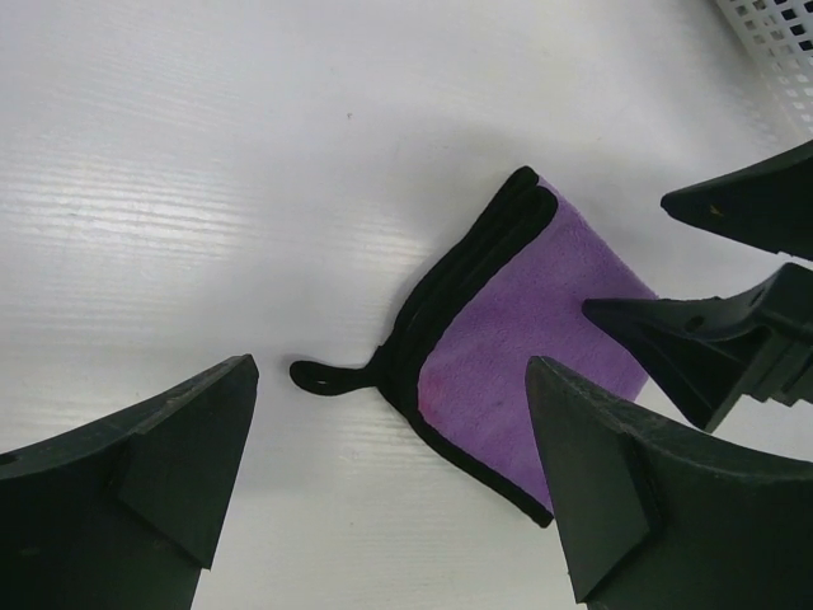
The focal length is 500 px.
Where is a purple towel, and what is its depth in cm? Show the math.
Location: (501, 299)
Edges: (423, 439), (578, 214)
Size in the image = √((578 - 423)² + (439 - 214)²) = 273 px
Real size ≈ 14.6 cm
Distance = focal length × real size / size in the image = 500 × 14.6 / 273 = 26.7 cm
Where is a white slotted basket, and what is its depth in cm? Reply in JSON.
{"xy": [775, 28], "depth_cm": 28.3}
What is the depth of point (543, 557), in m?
0.298
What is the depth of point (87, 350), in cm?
21.2
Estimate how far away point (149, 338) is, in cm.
22.0
